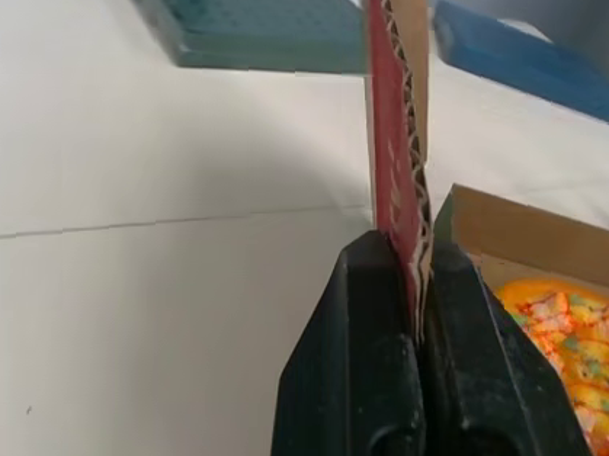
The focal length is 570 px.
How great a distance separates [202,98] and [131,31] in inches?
3.91

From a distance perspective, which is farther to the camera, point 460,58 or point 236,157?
point 460,58

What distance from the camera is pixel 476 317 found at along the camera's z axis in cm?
6.8

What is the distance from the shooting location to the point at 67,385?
0.227m

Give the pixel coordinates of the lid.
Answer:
(398, 63)

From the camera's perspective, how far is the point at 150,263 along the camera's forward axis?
285 mm

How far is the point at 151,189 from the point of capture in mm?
323

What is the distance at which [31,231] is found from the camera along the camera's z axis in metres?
0.277

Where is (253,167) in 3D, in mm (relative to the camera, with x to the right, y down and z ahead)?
(-32, -39, 367)

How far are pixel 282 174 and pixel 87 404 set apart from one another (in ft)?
0.619

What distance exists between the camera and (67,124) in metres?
0.343

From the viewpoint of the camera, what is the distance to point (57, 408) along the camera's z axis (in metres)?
0.220

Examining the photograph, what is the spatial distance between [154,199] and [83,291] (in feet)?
0.241

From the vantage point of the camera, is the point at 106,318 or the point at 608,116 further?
the point at 608,116

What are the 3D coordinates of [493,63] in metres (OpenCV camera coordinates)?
(0.213, -0.186, 0.622)

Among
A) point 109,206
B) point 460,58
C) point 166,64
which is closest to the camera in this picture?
point 109,206

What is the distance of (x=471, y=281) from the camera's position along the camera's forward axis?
7.3 centimetres

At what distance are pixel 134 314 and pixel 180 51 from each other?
0.774 ft
